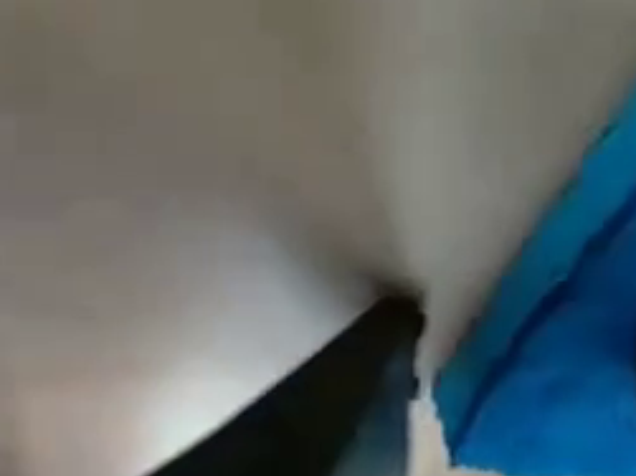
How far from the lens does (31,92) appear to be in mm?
81

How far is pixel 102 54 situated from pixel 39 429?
58mm

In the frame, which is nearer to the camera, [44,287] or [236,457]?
[236,457]

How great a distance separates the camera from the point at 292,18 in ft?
0.254

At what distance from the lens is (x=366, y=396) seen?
0.077 m

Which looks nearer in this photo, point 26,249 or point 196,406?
point 26,249

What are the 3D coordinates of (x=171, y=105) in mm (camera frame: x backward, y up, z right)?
(-83, 13, -14)

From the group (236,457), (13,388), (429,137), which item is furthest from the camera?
(13,388)

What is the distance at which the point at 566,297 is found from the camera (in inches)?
3.92

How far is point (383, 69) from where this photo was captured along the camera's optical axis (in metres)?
0.082

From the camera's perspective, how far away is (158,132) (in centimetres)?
8.5

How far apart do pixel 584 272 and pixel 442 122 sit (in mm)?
27

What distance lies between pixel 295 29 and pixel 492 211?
3.3cm

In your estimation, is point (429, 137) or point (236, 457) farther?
point (429, 137)

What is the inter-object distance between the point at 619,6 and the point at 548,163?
0.020 meters

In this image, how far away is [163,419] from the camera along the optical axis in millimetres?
117

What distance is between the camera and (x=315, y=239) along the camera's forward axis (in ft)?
0.318

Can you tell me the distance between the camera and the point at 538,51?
0.081 meters

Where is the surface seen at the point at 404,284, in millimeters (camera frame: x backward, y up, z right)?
(-104, -6, 11)

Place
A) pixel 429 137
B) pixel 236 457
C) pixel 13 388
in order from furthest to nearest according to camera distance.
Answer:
pixel 13 388 > pixel 429 137 > pixel 236 457

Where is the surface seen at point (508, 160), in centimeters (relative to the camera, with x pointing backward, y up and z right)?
(-9.1, 0.9, 2.2)

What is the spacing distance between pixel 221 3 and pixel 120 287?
0.038 m
